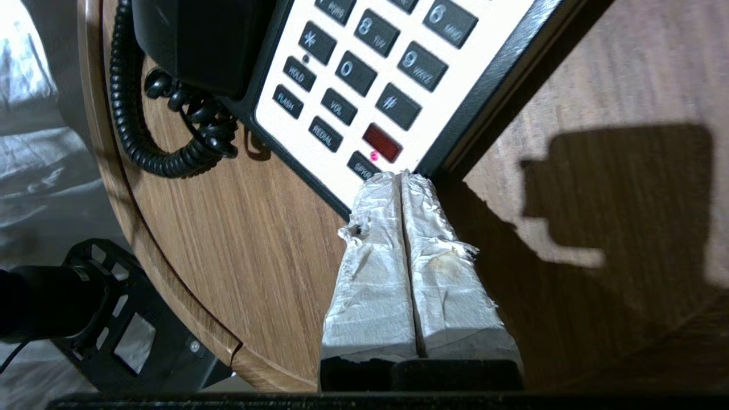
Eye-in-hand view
Find out if the point at 218,24 is farther than 6.2 centimetres from the camera
Yes.
Report the depth value at the point at 392,338. Answer in cm. Digits only.
7.2
How far into the scene is the point at 386,299, counting from the camera in cm? Digits only.
7.9
So how far away from us is the point at 98,259 in this picture in cm? Digits only.
49.9
Could you estimate how far the point at 446,109 is from the camera in cm? Digits only.
11.5
What's the camera's distance to the point at 368,120 in cm? Digits only.
13.0
How far is the point at 360,232 from me, looking through this camera in cm? Digits only.
9.6
